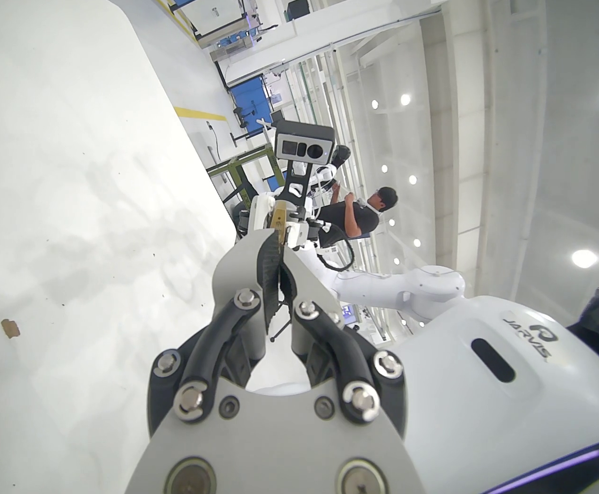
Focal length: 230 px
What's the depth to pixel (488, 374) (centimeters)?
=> 29.7 cm
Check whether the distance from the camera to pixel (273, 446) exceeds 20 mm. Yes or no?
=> yes
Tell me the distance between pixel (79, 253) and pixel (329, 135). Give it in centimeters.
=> 28.3 cm
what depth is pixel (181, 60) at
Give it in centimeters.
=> 280.3 cm
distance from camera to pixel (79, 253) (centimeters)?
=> 19.5 cm
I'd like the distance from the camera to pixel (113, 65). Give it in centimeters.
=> 32.8 cm
